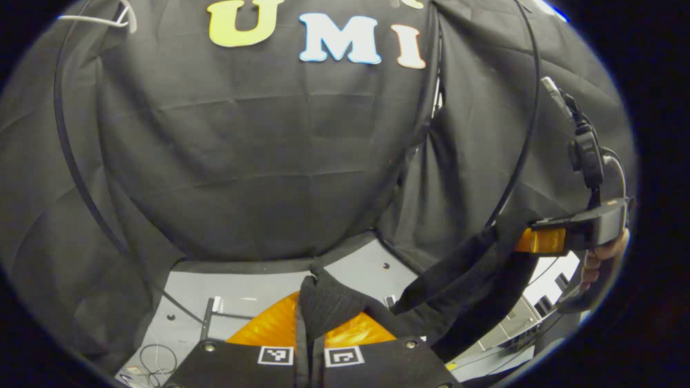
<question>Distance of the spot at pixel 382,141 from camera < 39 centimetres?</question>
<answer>no</answer>
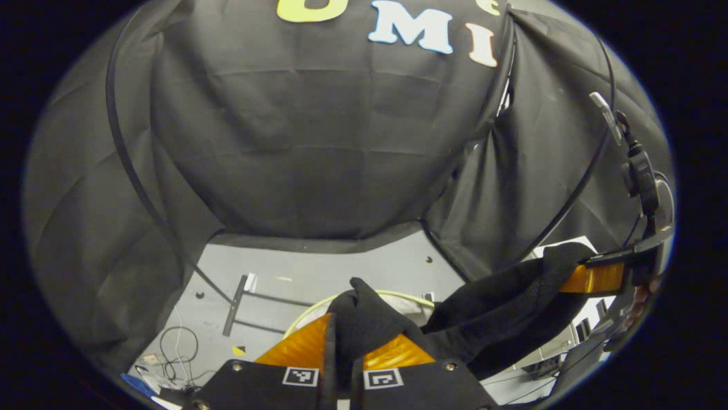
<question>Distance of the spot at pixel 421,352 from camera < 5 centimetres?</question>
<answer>no</answer>
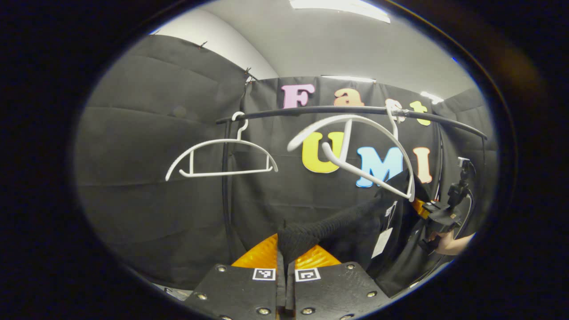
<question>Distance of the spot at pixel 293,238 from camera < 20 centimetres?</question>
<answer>yes</answer>
